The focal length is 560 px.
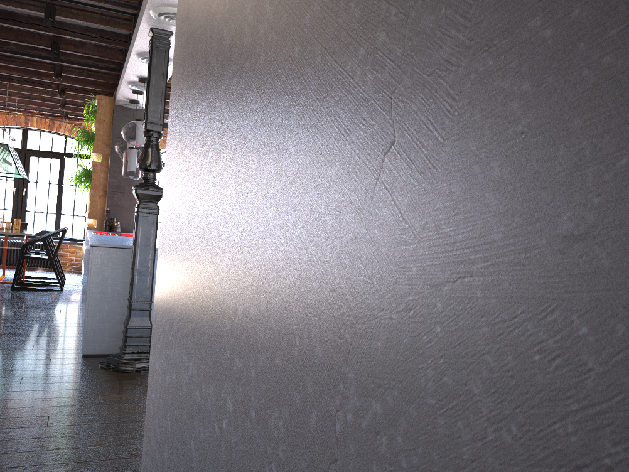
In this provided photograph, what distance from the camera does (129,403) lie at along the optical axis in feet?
10.4

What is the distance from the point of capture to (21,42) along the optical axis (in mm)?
5259

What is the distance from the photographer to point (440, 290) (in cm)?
49

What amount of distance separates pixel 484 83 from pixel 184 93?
1.59 metres

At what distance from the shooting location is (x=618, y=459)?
319 mm

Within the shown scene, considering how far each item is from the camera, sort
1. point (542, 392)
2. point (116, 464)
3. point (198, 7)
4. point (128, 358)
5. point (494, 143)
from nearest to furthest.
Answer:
point (542, 392) < point (494, 143) < point (198, 7) < point (116, 464) < point (128, 358)

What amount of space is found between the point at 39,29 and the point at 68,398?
11.0 feet

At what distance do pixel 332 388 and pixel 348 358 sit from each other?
0.19ft

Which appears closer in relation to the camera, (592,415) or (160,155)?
(592,415)

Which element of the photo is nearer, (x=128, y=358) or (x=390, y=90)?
(x=390, y=90)

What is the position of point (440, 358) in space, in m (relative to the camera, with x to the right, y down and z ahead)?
(0.11, 0.11, 0.48)

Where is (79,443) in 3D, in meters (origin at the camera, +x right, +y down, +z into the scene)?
(-1.09, 0.96, 2.57)

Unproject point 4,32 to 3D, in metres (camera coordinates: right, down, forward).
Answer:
(-2.90, -1.90, 5.20)

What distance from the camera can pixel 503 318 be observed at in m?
0.41

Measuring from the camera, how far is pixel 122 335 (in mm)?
4213

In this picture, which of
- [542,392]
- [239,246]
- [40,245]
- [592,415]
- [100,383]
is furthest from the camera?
[40,245]

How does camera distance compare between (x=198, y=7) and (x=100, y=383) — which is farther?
(x=100, y=383)

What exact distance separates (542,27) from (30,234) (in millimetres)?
7344

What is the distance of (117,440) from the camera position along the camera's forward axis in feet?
8.68

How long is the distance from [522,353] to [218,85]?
116 centimetres

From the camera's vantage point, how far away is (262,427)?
895mm

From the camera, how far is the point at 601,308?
34cm

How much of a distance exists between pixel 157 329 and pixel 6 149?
6231 mm
